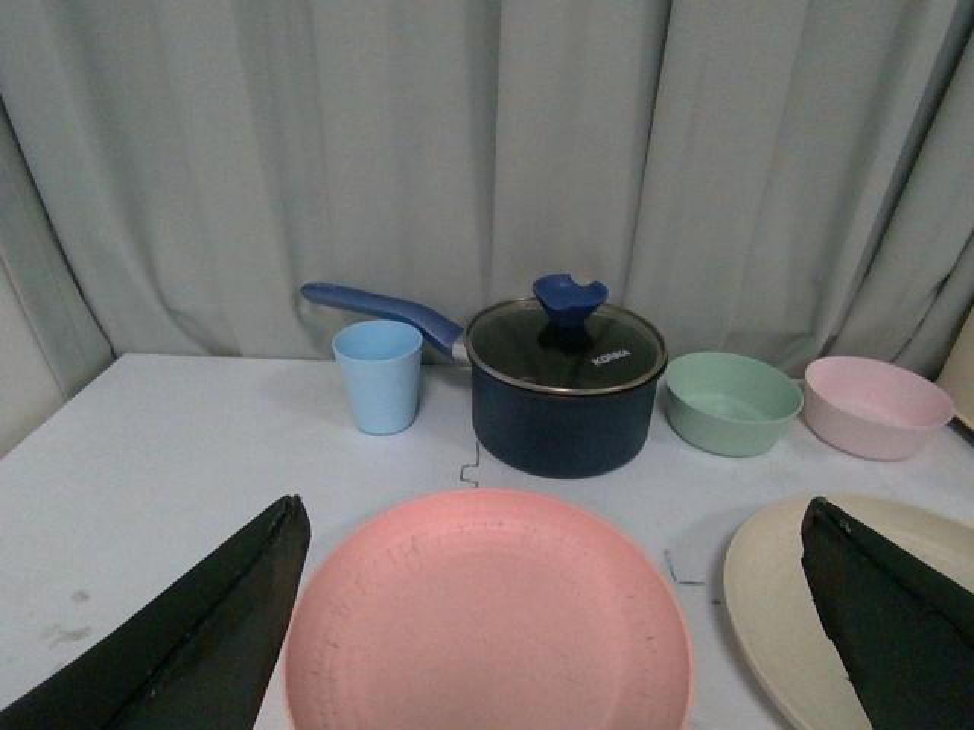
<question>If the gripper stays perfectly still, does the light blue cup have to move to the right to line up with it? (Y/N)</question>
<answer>Y</answer>
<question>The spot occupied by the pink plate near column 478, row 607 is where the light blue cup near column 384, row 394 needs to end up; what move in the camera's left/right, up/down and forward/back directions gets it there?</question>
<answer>Right 0.082 m, then down 0.133 m, then back 0.130 m</answer>
